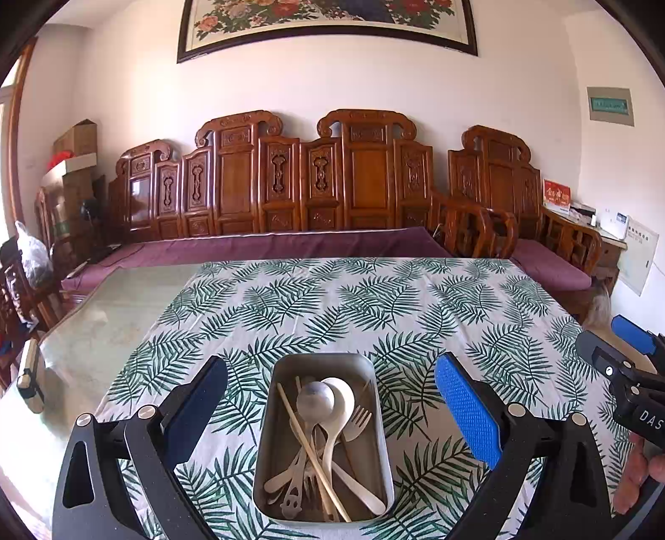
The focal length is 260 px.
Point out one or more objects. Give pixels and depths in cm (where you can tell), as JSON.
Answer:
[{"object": "glass-topped table", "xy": [113, 317]}, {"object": "grey metal tray", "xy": [269, 418], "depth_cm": 23.9}, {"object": "fork", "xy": [353, 430], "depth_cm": 25.9}, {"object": "leaf-print tablecloth", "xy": [332, 300], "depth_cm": 52.7}, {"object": "carved wooden sofa", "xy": [289, 187], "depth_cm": 128.8}]

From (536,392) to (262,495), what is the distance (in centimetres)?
39.9

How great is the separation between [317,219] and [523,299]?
1.04 meters

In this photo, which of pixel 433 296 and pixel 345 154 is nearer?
pixel 433 296

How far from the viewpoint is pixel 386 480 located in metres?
0.18

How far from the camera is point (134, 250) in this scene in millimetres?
1205

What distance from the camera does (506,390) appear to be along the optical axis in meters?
0.29

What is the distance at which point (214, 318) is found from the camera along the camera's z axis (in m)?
0.47

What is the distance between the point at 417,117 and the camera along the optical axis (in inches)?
47.34

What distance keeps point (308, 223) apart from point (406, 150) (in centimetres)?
65.5

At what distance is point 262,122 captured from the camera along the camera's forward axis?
1199mm

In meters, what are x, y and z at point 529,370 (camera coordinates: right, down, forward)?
(0.333, 0.163, 0.318)

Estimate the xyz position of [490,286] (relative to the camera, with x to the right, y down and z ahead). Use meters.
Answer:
(0.402, 0.037, 0.569)

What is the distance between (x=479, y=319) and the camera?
1.486 ft

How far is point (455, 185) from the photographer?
1.27 metres

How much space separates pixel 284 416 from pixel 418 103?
60.02 inches

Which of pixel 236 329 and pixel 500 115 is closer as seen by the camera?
pixel 236 329

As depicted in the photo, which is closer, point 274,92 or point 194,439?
point 194,439
